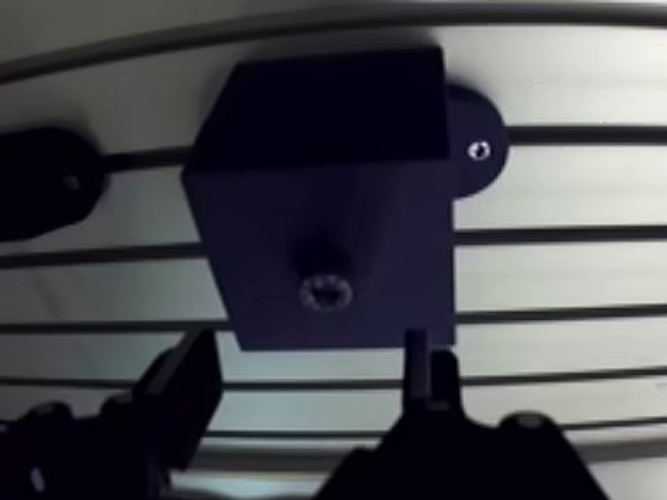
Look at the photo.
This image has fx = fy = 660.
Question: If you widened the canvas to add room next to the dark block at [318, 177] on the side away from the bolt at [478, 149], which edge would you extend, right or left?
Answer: Left.

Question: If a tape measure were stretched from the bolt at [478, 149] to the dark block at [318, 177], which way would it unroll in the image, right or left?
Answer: Left.

